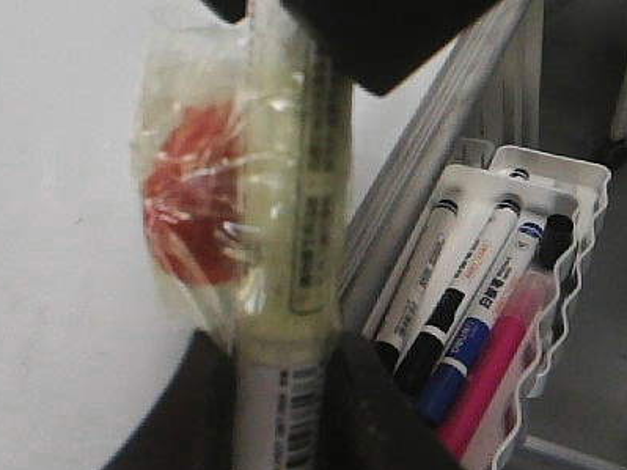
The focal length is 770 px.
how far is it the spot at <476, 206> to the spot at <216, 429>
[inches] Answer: 16.7 in or so.
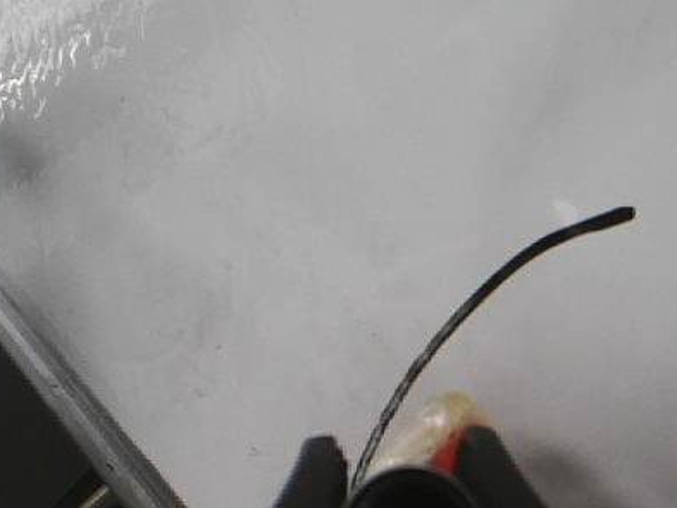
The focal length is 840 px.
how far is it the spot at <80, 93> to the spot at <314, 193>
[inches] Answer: 5.6 in or so.
